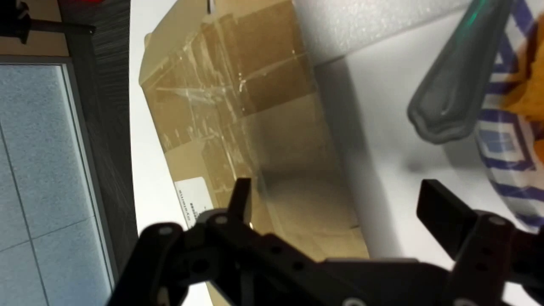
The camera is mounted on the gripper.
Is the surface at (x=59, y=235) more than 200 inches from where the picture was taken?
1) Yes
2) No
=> 2) No
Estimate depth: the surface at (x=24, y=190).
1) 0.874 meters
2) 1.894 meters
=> 2) 1.894 meters
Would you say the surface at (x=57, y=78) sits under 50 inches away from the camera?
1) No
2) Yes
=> 1) No
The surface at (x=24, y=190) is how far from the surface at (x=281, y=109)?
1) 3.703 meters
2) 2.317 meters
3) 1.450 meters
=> 2) 2.317 meters
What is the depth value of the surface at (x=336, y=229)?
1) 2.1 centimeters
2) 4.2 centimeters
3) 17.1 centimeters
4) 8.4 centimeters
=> 3) 17.1 centimeters
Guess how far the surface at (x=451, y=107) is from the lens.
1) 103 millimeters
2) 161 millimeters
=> 1) 103 millimeters
